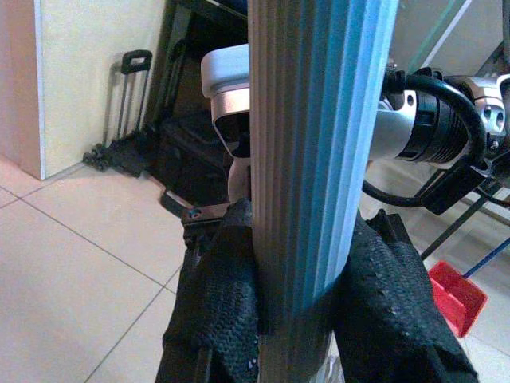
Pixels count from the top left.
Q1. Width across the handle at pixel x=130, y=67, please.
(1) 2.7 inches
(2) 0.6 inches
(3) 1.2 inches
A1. (1)

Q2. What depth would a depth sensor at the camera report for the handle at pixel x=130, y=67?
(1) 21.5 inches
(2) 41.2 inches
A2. (2)

